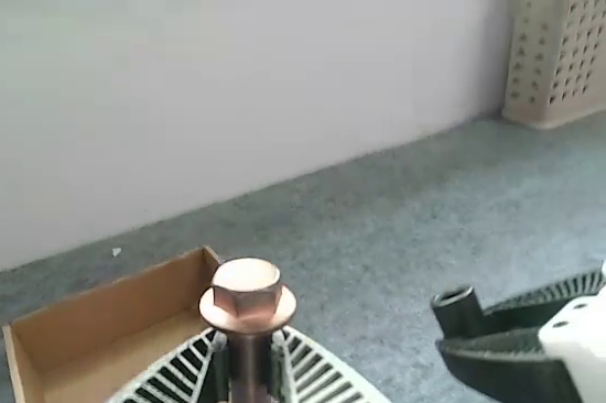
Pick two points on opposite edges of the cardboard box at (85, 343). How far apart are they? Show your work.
Physical span ≈ 15.8 cm
Opposite edges: (16, 401), (199, 249)
Span in the image = sqrt((199 - 16)^2 + (401 - 249)^2) = 238 px
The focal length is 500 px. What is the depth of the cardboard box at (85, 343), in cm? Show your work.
Distance = focal length * physical span / span in the image = 500 * 15.8 / 238 = 33.2 cm
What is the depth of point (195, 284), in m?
0.390
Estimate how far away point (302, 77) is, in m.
0.491
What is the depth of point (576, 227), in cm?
43.1
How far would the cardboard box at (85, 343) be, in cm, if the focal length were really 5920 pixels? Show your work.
Distance = focal length * physical span / span in the image = 5920 * 15.8 / 238 = 393.0 cm
